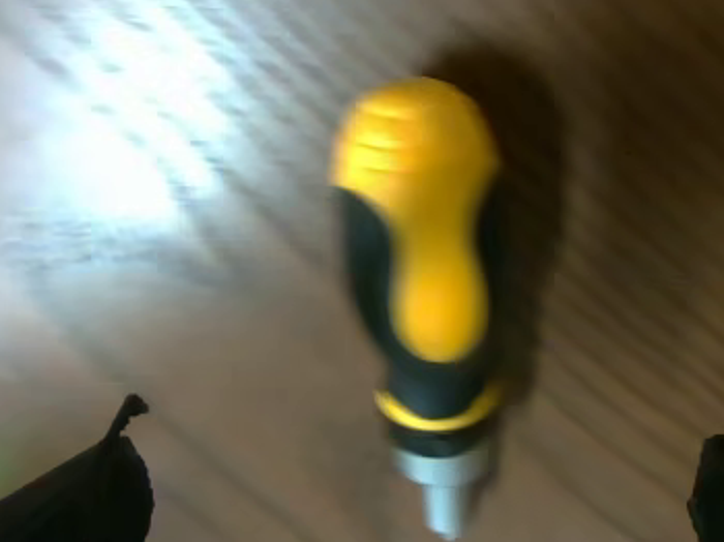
Estimate the distance from the fingertips to the stubby yellow-and-black screwdriver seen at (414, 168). (Unit: metres)
roughly 0.049 metres
